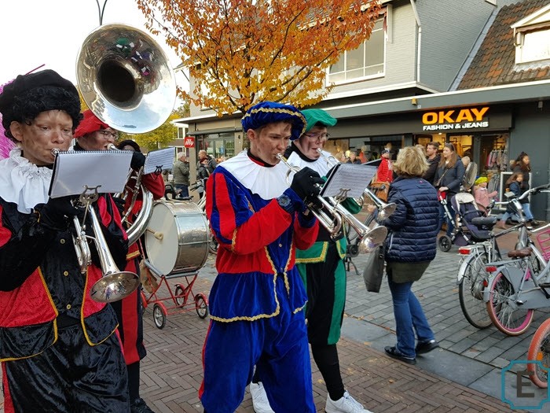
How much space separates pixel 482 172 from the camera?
42.5ft

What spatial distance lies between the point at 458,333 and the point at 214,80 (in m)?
6.25

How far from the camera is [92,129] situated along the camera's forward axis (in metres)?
2.58

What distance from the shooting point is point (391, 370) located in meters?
3.69

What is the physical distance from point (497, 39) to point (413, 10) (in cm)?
332

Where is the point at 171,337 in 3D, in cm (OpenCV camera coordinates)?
(-108, 137, 452)

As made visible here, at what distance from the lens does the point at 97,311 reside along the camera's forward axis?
5.98ft

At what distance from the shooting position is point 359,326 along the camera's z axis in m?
4.66

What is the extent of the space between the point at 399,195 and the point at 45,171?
2778 mm

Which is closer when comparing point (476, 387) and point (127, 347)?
point (127, 347)

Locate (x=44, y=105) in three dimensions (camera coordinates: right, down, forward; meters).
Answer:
(-0.90, -0.39, 1.69)

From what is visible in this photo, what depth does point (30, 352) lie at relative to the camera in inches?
65.6

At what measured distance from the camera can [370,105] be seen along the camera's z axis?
46.6 ft

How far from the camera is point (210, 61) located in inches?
292

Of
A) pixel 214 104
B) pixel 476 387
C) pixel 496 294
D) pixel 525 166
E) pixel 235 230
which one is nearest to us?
pixel 235 230

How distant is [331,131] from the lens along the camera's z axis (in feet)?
53.9

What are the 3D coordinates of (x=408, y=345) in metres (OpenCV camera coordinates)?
(1.17, 1.22, 3.79)

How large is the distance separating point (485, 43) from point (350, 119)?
5173mm

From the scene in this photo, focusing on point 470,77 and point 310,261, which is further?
point 470,77

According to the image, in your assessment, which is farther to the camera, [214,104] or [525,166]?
[525,166]

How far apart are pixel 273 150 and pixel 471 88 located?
13.1 meters

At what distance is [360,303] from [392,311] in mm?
466

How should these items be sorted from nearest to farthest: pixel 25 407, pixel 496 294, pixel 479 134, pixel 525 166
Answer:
pixel 25 407
pixel 496 294
pixel 525 166
pixel 479 134
